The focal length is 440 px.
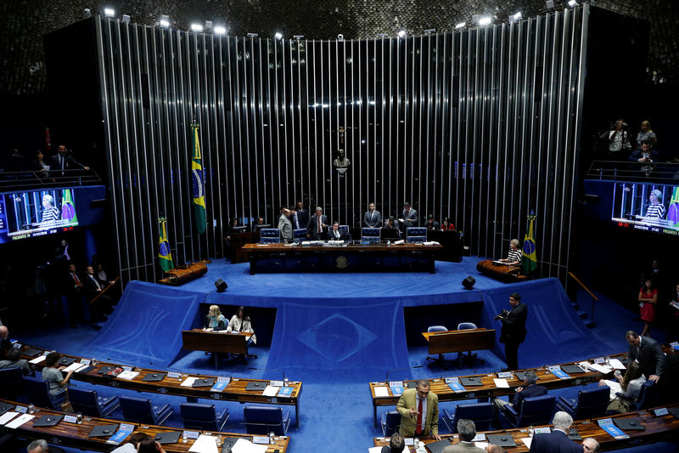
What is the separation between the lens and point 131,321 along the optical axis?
10.1 meters

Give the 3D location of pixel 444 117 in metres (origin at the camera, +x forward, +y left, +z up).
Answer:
(13.92, -3.31, 3.43)

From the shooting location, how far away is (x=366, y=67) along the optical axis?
14.6 m

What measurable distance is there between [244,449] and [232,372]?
11.8ft

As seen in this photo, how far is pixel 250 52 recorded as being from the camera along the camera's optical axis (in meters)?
14.0

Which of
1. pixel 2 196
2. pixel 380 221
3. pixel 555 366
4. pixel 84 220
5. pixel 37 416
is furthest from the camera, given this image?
pixel 380 221

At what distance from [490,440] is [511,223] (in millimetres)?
8466

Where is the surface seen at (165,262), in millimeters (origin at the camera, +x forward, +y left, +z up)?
(11383, 4484, -921)

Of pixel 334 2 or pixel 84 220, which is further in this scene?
pixel 334 2

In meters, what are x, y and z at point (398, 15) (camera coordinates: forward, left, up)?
(15.38, -2.06, 7.34)

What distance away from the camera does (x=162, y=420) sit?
6.59m

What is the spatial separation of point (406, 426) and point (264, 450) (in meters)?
1.69

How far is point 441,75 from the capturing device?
14.0m

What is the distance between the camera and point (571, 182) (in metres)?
11.1

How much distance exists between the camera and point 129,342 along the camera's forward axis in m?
9.62

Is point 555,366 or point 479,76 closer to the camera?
point 555,366

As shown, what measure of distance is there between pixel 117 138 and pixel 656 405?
1243cm

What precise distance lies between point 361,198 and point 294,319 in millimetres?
6842

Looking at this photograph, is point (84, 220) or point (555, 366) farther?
point (84, 220)

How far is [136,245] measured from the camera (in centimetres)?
1186

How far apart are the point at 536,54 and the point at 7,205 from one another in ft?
43.1

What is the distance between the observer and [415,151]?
47.5 ft

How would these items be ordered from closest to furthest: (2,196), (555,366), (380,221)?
(555,366) < (2,196) < (380,221)
